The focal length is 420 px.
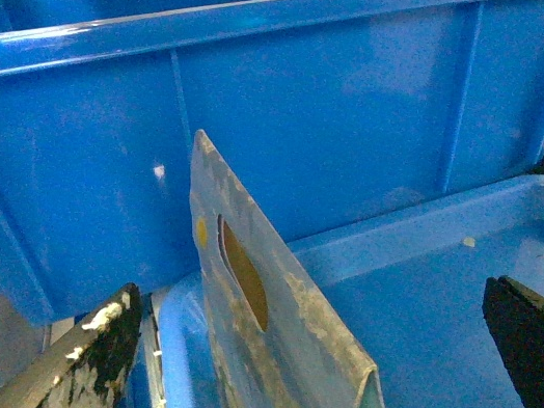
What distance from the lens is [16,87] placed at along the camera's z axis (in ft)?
0.61

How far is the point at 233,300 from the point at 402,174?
204mm

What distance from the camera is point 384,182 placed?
306mm

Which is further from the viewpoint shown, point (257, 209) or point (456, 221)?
point (456, 221)

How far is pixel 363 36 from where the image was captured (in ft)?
0.78

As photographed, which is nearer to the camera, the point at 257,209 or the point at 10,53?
the point at 257,209

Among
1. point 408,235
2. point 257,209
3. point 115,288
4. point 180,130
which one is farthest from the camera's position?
point 408,235

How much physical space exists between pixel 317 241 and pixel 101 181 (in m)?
0.15

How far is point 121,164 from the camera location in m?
0.22

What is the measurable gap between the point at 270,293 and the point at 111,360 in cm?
3.9

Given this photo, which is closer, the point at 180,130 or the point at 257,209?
the point at 257,209

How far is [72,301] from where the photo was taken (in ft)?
0.85

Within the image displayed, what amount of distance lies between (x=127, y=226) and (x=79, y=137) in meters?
0.06

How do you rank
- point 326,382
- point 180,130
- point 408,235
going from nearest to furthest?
1. point 326,382
2. point 180,130
3. point 408,235

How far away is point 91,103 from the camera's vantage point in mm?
202

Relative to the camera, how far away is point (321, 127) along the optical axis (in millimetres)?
260

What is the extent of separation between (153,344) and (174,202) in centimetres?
9.9

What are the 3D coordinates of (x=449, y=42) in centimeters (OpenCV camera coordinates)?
(11.2, -10.3, 26.2)

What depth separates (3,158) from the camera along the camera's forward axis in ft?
0.66

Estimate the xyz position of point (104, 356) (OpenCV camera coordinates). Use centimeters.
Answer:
(-3.2, 2.9, 8.1)

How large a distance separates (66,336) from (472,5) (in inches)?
11.07

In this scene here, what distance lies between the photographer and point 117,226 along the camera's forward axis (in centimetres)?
24.3

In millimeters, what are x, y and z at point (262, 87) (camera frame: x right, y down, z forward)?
(-5, -64, 230)
